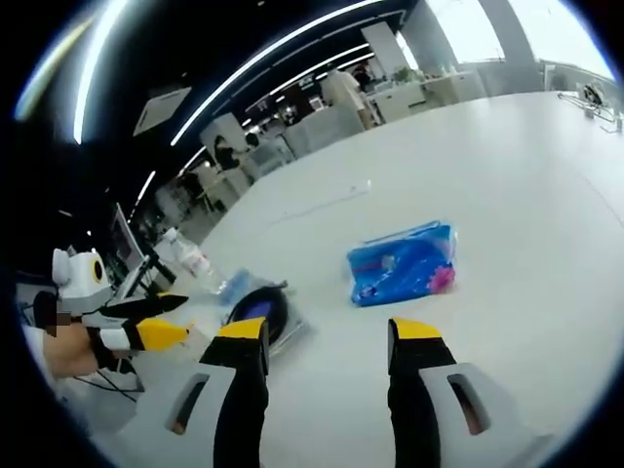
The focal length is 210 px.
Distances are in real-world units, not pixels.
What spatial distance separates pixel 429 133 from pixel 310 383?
26.82 inches

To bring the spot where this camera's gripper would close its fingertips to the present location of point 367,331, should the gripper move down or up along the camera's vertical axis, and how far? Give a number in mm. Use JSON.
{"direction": "down", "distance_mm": 57}

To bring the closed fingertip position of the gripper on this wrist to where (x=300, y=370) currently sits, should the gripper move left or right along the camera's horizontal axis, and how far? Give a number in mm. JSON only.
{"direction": "left", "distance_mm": 38}

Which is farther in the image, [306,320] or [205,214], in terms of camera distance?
[205,214]

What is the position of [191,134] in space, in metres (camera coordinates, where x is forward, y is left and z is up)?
(4.065, 3.368, 2.386)

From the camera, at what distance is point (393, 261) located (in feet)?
0.771

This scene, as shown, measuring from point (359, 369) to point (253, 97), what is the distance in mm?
5685

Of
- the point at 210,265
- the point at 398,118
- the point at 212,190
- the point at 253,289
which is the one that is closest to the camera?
the point at 253,289

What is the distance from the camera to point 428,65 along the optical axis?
333.7 centimetres

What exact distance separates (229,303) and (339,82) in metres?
2.744

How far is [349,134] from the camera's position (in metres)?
1.106

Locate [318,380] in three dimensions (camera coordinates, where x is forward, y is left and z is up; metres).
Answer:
(0.175, 0.006, -0.162)

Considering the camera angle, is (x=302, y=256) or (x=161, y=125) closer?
(x=302, y=256)

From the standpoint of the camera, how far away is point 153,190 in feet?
12.421

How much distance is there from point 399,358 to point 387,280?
0.167m

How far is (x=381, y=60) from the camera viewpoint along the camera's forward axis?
12.936ft

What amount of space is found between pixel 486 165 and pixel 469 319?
12.20 inches

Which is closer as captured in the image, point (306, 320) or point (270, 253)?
point (306, 320)

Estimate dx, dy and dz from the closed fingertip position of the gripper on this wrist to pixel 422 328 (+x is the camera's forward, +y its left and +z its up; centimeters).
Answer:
(-3.9, -4.0, 0.4)

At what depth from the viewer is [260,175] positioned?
10.493 feet

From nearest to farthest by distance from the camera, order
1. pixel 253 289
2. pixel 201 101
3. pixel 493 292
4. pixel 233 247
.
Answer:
pixel 493 292, pixel 253 289, pixel 233 247, pixel 201 101

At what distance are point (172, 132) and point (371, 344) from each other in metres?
5.301

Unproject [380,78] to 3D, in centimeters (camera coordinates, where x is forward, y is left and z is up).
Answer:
(425.7, -150.1, 394.4)

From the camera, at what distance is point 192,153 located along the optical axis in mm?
4256

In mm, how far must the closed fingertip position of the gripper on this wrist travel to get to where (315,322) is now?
133

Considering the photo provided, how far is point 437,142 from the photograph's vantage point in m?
0.461

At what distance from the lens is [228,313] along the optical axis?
0.330 metres
